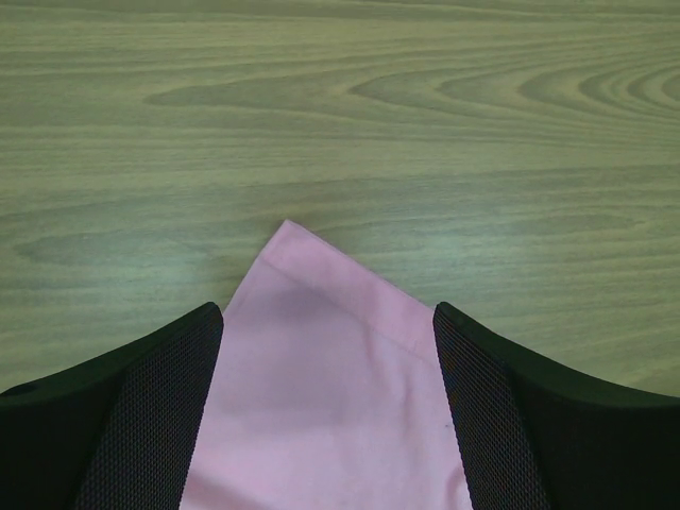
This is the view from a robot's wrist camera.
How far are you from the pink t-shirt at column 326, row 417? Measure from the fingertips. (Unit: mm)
It's 88 mm.

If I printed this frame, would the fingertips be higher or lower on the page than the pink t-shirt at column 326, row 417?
In the frame, the fingertips appear higher than the pink t-shirt at column 326, row 417.

